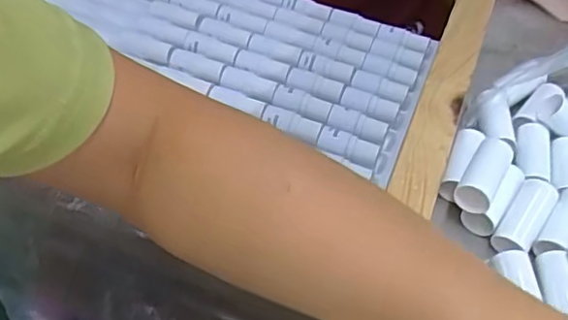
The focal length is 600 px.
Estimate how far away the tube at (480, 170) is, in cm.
34.8
